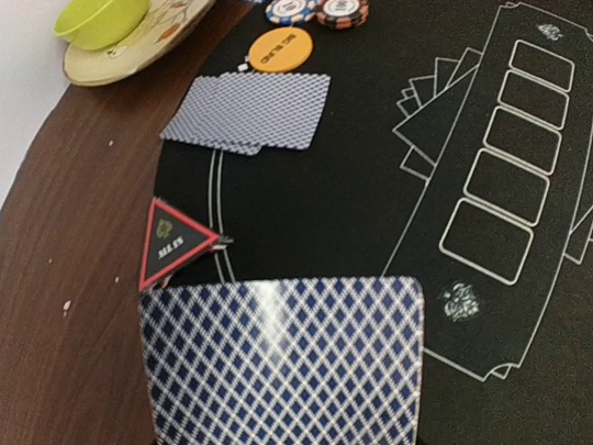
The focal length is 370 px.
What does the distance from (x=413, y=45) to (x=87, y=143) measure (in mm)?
281

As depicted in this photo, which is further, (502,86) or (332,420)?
(502,86)

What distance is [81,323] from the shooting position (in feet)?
0.750

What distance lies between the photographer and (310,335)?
6.8 centimetres

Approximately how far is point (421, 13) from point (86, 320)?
1.104 ft

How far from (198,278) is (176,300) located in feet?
0.498

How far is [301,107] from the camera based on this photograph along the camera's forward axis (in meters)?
0.236

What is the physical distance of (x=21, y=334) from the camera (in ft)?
0.798

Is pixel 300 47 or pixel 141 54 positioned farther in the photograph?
pixel 141 54

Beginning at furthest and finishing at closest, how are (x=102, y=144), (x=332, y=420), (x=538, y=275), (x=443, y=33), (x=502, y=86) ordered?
(x=102, y=144), (x=443, y=33), (x=502, y=86), (x=538, y=275), (x=332, y=420)

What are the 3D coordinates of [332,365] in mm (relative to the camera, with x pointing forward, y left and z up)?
(67, -7, -27)

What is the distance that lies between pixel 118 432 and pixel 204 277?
0.121 metres

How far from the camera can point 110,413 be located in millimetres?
199

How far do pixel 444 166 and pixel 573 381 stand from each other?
5.42 inches

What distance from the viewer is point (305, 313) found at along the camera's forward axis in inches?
2.69

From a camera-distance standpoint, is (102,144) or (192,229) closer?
(192,229)

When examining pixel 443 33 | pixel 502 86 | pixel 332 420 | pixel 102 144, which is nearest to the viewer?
pixel 332 420

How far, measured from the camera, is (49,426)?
207mm

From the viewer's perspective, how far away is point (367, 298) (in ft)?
0.224

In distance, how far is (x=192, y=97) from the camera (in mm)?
267

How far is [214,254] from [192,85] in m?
0.144

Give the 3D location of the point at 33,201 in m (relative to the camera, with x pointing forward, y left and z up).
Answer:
(0.292, 0.251, 0.024)

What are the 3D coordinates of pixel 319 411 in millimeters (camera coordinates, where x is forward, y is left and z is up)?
(66, -5, -37)
